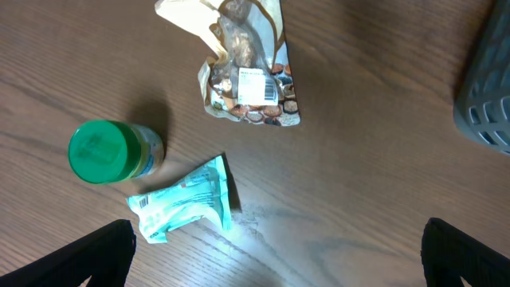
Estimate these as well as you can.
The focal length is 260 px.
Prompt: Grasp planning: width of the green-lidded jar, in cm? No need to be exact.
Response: About 6 cm

